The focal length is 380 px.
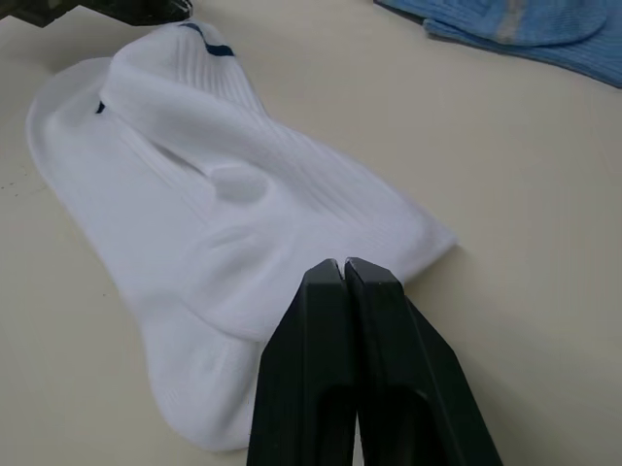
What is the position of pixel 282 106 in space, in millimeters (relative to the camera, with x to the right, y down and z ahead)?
(-14, -62, 185)

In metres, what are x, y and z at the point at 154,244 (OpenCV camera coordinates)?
(-0.063, 0.005, 0.153)

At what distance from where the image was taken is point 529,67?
170 mm

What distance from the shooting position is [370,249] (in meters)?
0.127

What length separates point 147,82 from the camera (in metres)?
0.165

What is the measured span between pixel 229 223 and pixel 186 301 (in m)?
0.033

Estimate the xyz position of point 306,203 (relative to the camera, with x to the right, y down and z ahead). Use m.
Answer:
(-0.002, -0.011, 0.143)

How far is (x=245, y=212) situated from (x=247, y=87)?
0.080 metres

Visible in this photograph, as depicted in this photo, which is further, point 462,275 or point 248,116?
point 248,116

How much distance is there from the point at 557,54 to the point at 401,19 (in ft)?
0.265

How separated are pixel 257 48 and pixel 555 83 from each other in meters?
0.151

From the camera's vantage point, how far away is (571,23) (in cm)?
16.8

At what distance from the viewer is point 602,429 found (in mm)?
101

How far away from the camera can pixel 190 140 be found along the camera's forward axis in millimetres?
165

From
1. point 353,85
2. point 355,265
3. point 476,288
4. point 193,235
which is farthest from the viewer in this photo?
point 353,85

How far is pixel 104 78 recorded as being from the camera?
211mm

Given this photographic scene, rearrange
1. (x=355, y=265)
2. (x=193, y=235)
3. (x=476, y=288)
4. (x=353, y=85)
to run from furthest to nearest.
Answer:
(x=353, y=85)
(x=193, y=235)
(x=476, y=288)
(x=355, y=265)

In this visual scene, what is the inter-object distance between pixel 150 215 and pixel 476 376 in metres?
0.137

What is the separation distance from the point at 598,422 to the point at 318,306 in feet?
0.295

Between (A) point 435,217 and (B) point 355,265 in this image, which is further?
(A) point 435,217

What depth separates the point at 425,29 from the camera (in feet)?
0.643

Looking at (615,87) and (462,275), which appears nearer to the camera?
(462,275)

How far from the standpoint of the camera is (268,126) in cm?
15.3
